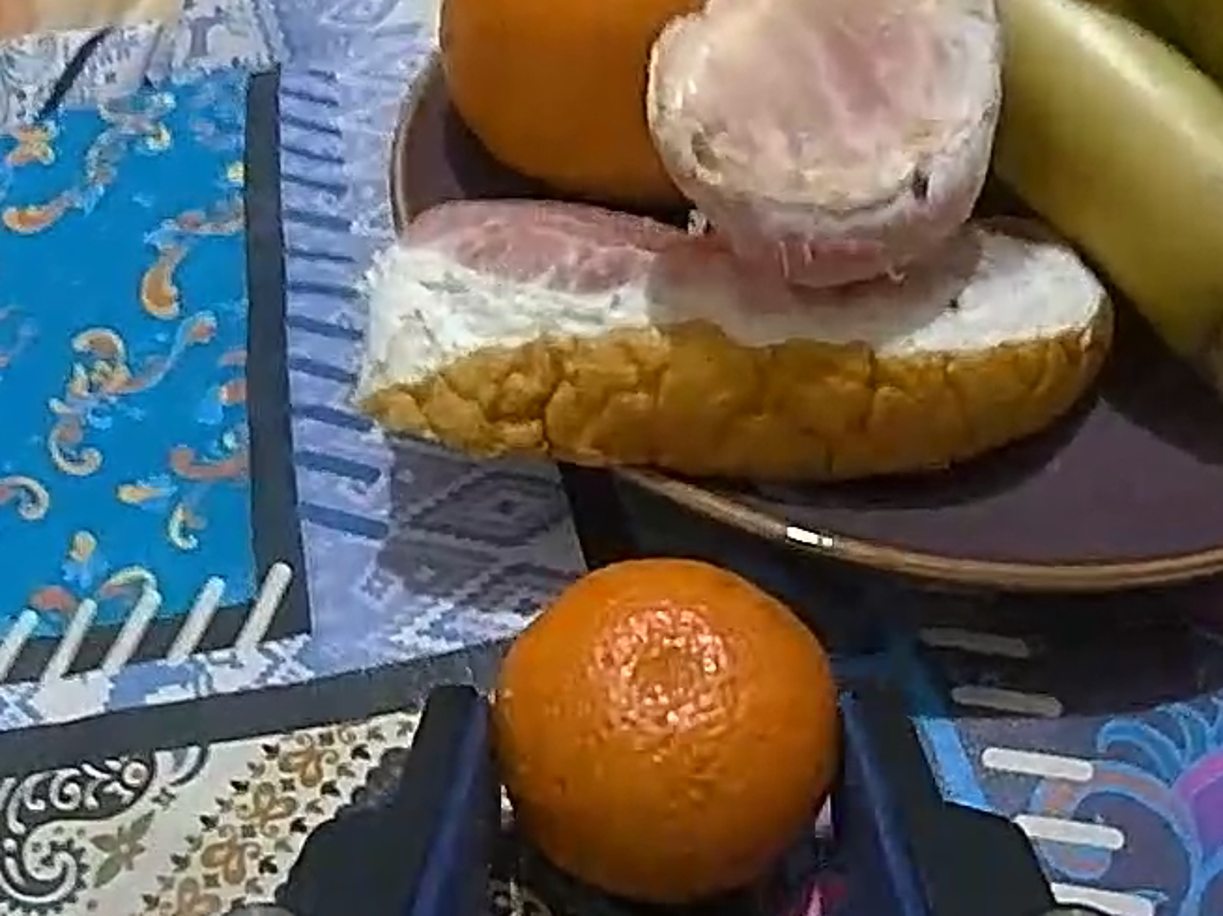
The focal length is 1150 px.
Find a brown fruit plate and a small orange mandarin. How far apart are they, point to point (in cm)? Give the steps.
Brown fruit plate: pixel (1038, 515), depth ≈ 14.9 cm
Small orange mandarin: pixel (668, 729), depth ≈ 10.5 cm
Gap in the image plane ≈ 5.2 cm
Depth gap = 14.9 − 10.5 = 4.4 cm
Distance = √(gap in the image plane² + depth gap²) = √(5.2² + 4.4²) = 6.8 cm
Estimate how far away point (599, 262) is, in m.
0.146
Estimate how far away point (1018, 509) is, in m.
0.150
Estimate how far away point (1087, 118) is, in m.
0.161
